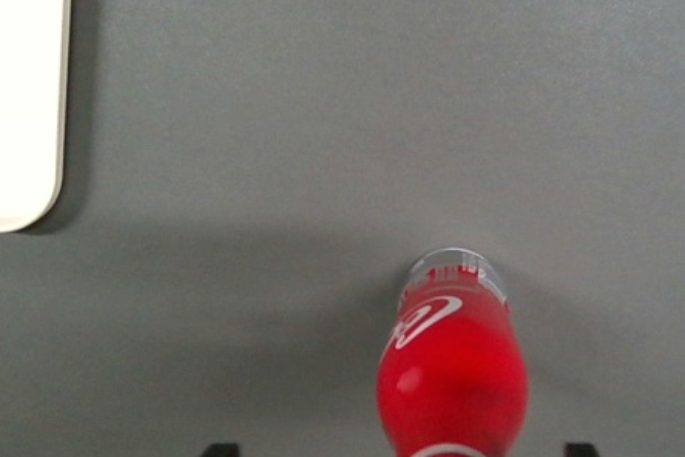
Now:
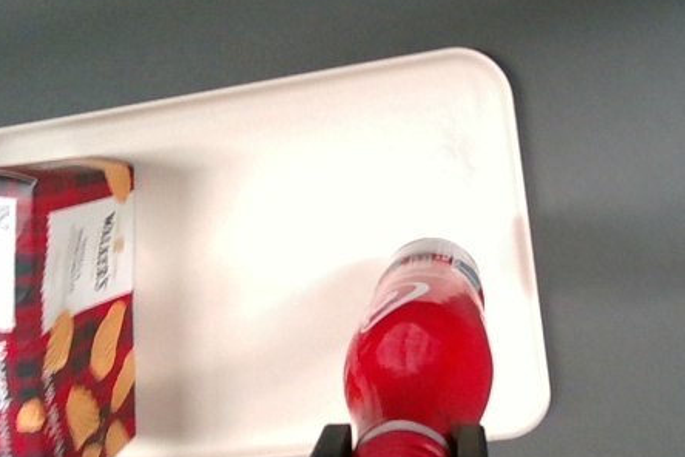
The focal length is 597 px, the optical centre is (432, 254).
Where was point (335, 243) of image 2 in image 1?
out of view
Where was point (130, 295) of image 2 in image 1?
out of view
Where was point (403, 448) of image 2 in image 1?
moved
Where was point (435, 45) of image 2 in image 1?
out of view
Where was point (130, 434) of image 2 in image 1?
out of view
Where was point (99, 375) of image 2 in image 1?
out of view
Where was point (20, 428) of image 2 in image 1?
out of view
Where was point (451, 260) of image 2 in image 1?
moved
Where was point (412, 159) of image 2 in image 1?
out of view
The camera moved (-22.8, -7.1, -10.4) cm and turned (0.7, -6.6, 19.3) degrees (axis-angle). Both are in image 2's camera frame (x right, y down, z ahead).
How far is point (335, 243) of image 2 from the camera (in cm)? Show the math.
Match in image 1: out of view, so can't triangulate
Depth ≈ 39.9 cm
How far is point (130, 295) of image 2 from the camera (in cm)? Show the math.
Match in image 1: out of view, so can't triangulate
Depth ≈ 40.9 cm
